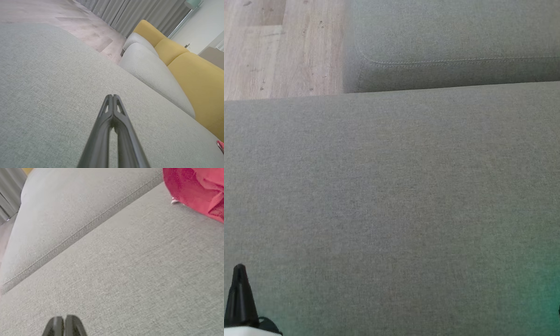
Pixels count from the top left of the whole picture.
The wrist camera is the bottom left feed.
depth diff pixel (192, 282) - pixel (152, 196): -0.193 m
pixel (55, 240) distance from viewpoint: 0.612 m
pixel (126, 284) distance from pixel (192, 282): 0.061 m
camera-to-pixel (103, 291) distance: 0.260 m
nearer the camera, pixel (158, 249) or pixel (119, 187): pixel (158, 249)
